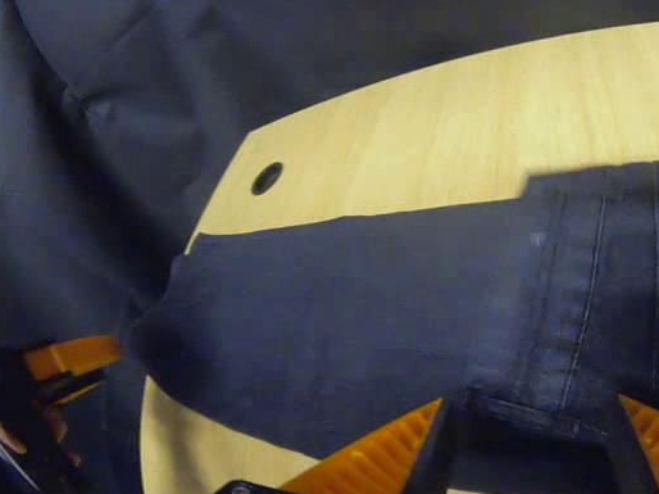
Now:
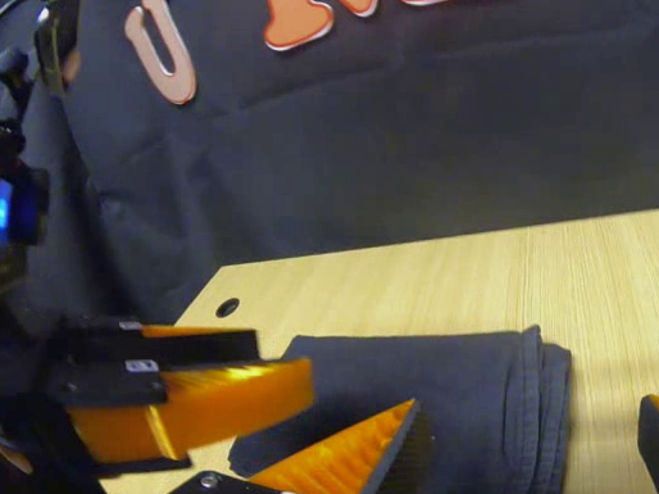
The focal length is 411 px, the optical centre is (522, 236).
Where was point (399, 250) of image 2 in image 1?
[523, 60]
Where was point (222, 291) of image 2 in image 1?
[256, 161]
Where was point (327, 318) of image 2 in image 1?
[448, 158]
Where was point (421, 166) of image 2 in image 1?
out of view
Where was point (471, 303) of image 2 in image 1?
out of view
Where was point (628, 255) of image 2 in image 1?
out of view
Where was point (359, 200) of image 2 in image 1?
out of view
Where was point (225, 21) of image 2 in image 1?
out of view
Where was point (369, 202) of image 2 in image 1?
out of view
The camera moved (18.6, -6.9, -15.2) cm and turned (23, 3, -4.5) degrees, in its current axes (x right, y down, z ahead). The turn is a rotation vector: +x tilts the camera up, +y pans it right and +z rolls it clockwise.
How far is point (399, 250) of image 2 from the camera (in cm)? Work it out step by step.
Same point in image 1: (523, 60)
Lens distortion: too large to triangulate
Depth ≈ 64.7 cm
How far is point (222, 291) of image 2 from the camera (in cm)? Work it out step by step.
Same point in image 1: (256, 161)
Lens distortion: too large to triangulate
Depth ≈ 66.2 cm
